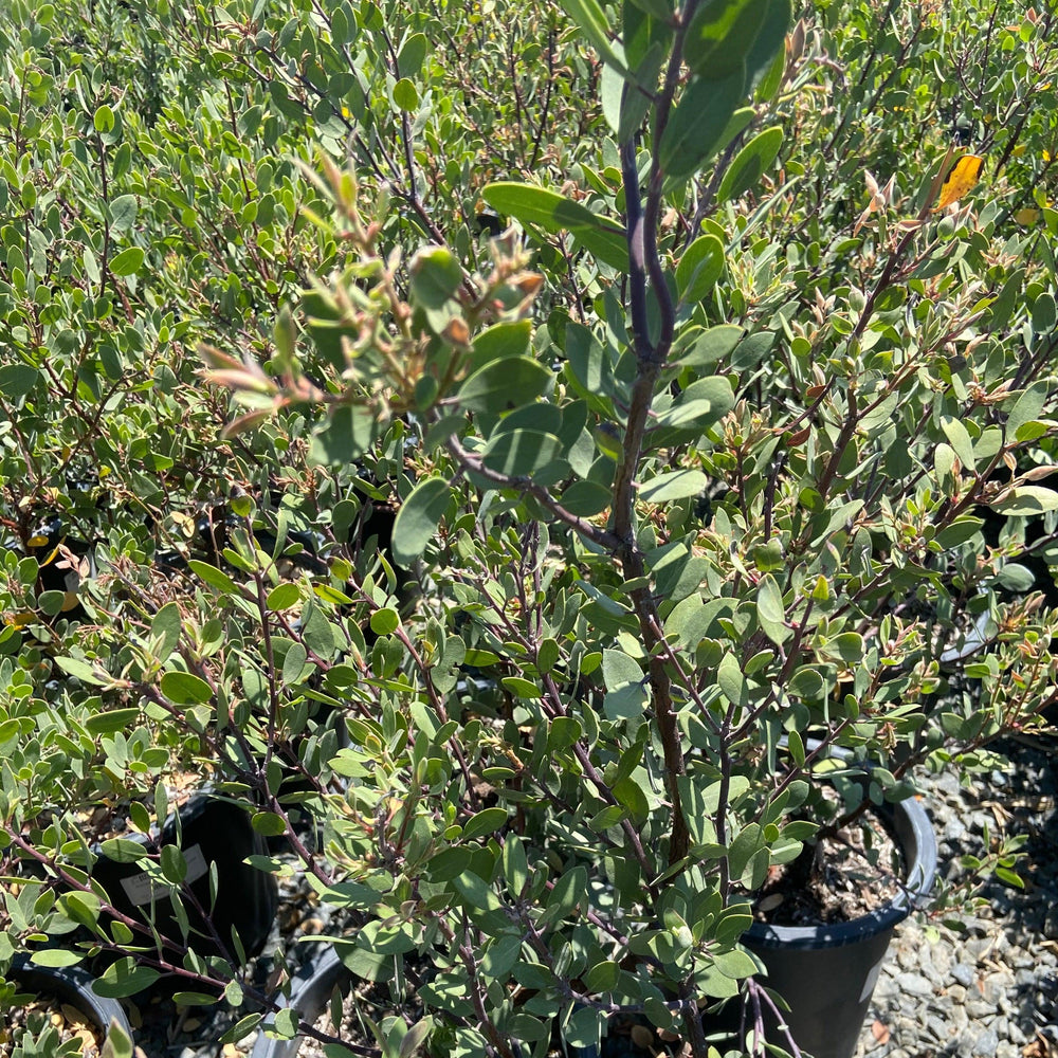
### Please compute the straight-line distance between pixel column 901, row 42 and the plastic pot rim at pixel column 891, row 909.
Looks like 1.1 m.

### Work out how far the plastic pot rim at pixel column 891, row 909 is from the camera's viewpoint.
Estimated at 1.6 m.

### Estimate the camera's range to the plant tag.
Its depth is about 1.7 m.

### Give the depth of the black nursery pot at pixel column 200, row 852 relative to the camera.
Its depth is about 1.7 m.

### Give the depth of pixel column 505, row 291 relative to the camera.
It's 0.9 m away.

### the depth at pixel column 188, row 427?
The camera is 1.8 m from pixel column 188, row 427.

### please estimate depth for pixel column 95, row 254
It's about 1.8 m away.

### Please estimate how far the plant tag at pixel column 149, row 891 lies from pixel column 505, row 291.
Just about 1.1 m.

